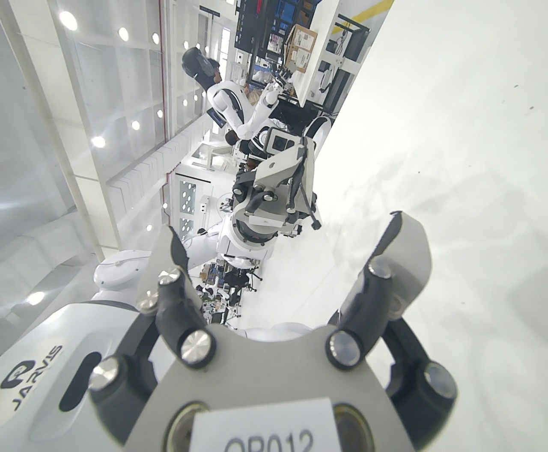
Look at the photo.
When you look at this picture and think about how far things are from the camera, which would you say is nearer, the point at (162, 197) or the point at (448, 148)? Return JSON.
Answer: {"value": "point at (448, 148)"}
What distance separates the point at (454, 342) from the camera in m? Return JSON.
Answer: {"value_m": 0.159}
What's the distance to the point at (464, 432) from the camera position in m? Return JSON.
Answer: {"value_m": 0.138}
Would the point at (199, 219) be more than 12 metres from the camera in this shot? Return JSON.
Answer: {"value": false}
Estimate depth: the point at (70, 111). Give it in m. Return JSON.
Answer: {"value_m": 2.895}
